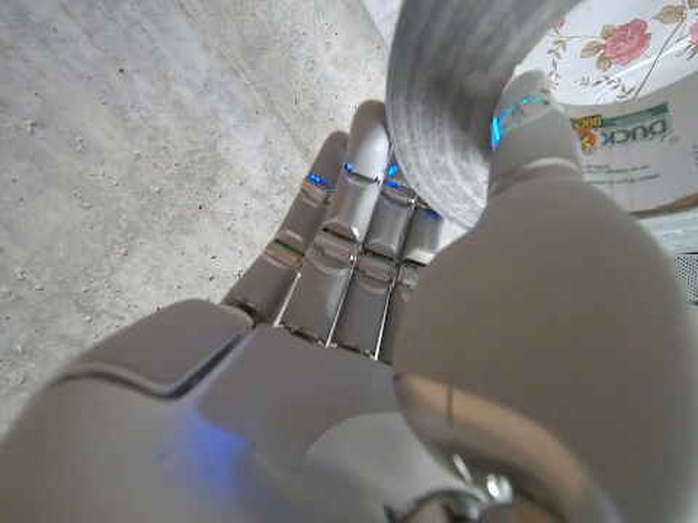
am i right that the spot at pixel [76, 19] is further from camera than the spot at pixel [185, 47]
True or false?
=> false
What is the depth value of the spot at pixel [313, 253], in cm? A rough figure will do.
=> 12
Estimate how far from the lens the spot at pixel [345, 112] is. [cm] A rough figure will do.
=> 58
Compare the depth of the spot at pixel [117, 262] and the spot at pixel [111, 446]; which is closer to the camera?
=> spot at pixel [111, 446]
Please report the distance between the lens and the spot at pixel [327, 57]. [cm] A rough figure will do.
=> 55
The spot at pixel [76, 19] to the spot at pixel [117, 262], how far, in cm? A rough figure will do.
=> 25
